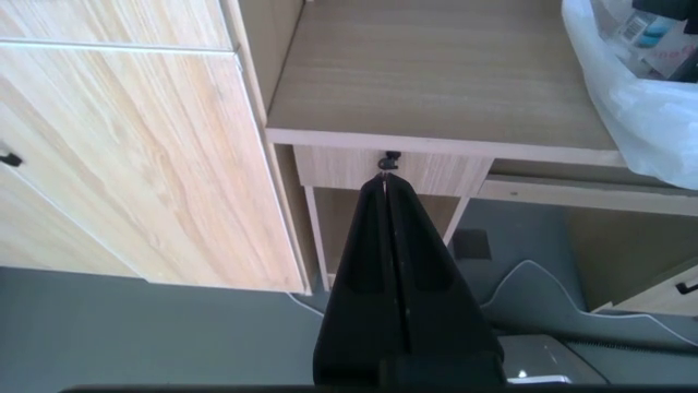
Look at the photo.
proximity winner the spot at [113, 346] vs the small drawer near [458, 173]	small drawer near [458, 173]
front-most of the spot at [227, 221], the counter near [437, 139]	counter near [437, 139]
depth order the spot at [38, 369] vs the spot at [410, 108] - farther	spot at [38, 369]
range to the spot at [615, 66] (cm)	40
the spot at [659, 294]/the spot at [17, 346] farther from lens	spot at [17, 346]
